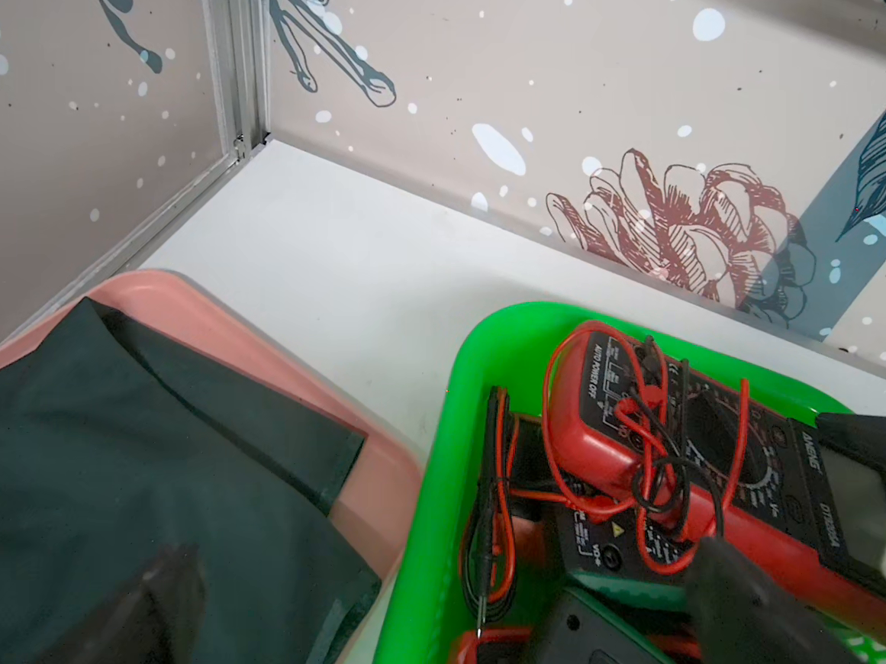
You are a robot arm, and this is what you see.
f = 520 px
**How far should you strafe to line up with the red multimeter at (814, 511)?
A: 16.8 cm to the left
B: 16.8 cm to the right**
B

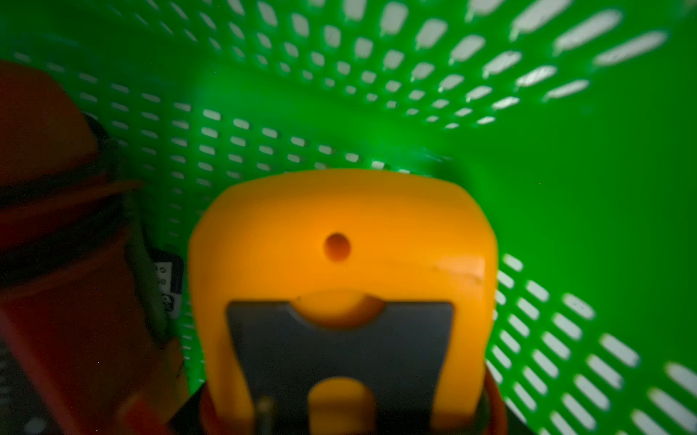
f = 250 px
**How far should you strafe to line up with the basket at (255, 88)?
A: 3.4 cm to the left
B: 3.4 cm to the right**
A

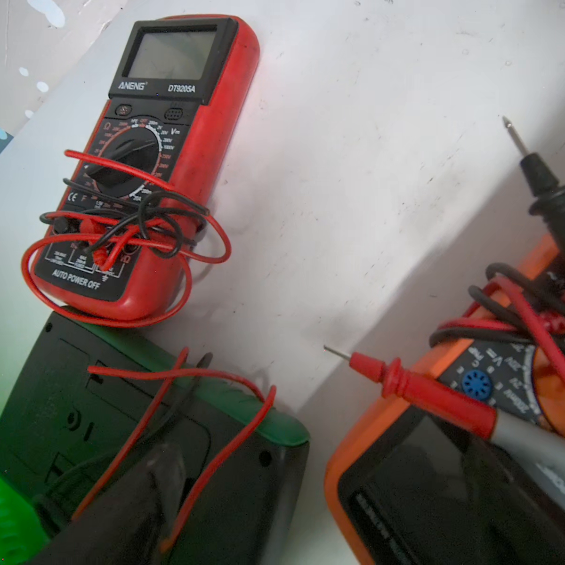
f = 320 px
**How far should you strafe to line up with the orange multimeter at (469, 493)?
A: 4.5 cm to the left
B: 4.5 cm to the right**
B

